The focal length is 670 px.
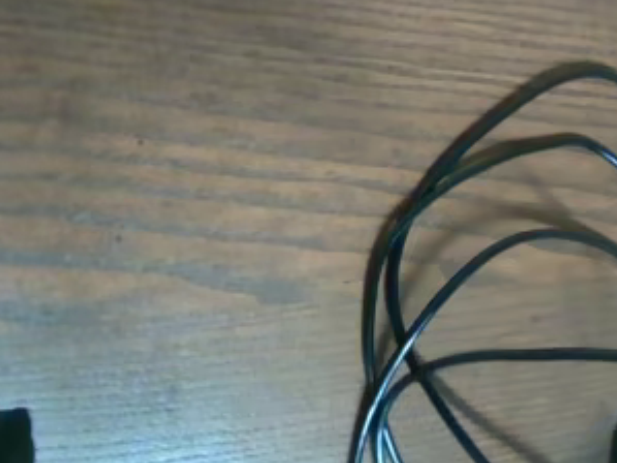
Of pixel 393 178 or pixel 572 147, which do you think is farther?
pixel 572 147

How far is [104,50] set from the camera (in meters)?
0.237

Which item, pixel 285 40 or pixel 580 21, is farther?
pixel 580 21

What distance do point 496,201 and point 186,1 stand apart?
153mm

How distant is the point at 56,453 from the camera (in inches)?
9.16

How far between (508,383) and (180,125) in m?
0.177

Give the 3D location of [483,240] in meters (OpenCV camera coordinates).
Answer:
(0.076, 0.004, 0.289)

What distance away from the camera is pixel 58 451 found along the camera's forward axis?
0.764ft

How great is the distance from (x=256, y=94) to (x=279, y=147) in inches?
0.87

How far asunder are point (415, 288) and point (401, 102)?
77 millimetres

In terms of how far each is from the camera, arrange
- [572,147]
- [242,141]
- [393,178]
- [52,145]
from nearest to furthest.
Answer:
1. [52,145]
2. [242,141]
3. [393,178]
4. [572,147]

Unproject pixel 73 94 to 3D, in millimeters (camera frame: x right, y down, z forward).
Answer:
(-82, -48, 234)

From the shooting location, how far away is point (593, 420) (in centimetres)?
30.9

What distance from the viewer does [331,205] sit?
0.266 m

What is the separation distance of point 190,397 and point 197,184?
3.06 inches

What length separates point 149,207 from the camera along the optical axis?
242mm

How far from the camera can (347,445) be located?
269 millimetres

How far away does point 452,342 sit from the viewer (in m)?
0.284

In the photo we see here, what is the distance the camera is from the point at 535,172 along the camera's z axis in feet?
0.978

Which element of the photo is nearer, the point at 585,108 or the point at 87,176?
the point at 87,176

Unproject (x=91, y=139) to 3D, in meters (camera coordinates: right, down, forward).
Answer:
(-0.076, -0.032, 0.236)

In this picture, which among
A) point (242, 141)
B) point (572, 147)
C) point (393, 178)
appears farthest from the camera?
point (572, 147)

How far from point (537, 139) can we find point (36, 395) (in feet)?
0.749
